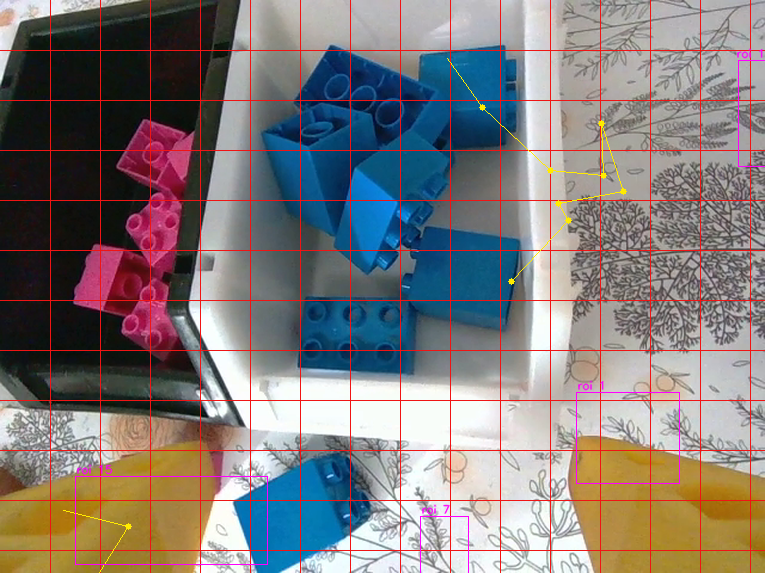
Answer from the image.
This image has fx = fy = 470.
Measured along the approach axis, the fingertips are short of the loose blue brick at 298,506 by 5.7 cm.
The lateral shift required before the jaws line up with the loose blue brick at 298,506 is 3.5 cm left.
